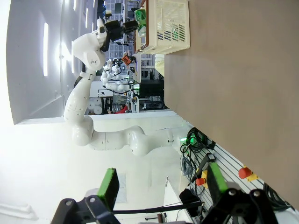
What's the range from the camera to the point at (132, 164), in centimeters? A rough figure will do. 183 cm
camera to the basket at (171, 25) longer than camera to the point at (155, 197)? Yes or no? No
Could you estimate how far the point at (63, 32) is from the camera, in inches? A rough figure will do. 108 in
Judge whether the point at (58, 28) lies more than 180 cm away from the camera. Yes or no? Yes
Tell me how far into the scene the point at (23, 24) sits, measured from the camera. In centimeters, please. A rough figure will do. 150 cm
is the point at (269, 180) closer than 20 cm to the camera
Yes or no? No
